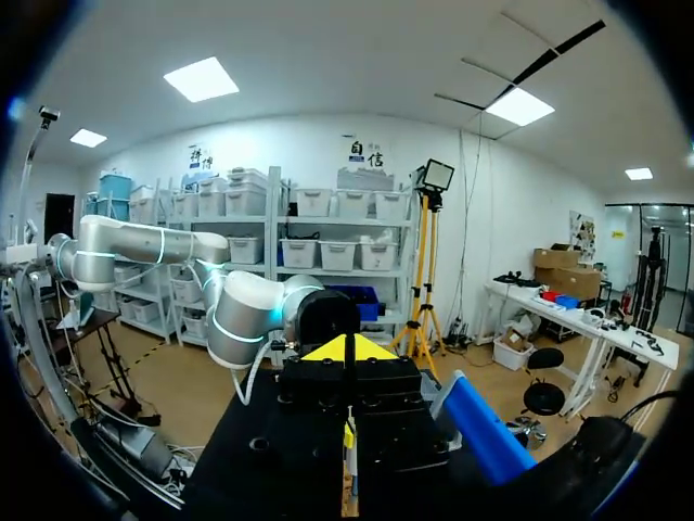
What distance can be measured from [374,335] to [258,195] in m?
1.70

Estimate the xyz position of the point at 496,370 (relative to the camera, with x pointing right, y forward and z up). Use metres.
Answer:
(1.441, 1.731, -1.167)

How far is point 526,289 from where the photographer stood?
168.6 centimetres

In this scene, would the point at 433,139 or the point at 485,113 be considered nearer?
the point at 485,113

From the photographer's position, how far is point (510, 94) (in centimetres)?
132.2

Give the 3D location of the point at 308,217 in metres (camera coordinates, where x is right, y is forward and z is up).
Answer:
(-0.346, 1.788, 0.289)

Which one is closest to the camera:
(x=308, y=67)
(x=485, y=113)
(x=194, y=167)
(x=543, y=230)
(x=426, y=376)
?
(x=426, y=376)

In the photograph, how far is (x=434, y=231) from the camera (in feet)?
6.61

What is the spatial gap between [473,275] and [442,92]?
6.767 feet

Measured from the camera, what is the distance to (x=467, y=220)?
2.44m

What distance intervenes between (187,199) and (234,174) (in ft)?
1.89

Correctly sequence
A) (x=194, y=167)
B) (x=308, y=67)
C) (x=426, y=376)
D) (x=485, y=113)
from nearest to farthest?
(x=426, y=376), (x=308, y=67), (x=485, y=113), (x=194, y=167)

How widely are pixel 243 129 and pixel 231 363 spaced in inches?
107.07

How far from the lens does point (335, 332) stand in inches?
9.11

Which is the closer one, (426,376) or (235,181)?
(426,376)

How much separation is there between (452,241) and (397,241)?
2.269 ft

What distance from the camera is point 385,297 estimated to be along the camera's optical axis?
2.42 metres

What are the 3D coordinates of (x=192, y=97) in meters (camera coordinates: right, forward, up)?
(-1.591, 1.449, 1.563)

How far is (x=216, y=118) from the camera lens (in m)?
2.07

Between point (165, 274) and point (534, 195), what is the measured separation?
503.0 cm

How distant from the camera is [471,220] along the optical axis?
244.0 cm

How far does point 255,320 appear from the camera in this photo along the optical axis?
0.33 meters

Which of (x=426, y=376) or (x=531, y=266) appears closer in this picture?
(x=426, y=376)
